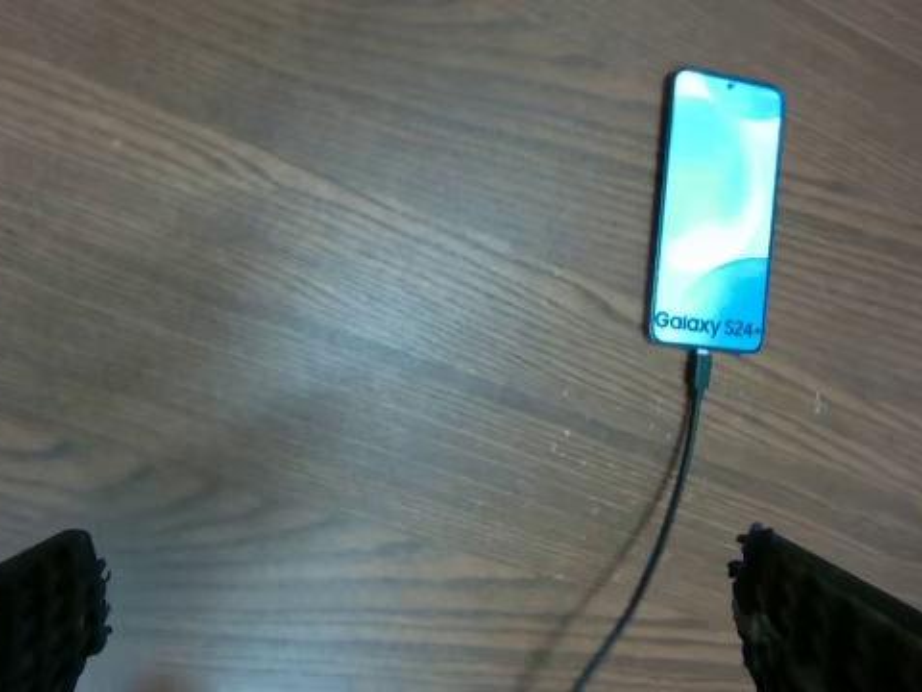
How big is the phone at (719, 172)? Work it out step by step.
Real size: about 15.6 cm
Endpoints: (704, 347), (728, 77)
Size in pixels = sqrt((728 - 704)^2 + (347 - 77)^2) = 271 px
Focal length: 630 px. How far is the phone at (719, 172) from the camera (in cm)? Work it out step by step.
Distance = focal length * real size / size in pixels = 630 * 15.6 / 271 = 36.3 cm
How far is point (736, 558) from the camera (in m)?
0.372
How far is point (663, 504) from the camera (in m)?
0.360
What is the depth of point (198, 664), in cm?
30.5
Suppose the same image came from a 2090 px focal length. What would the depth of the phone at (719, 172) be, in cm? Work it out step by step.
Distance = focal length * real size / size in pixels = 2090 * 15.6 / 271 = 120.3 cm
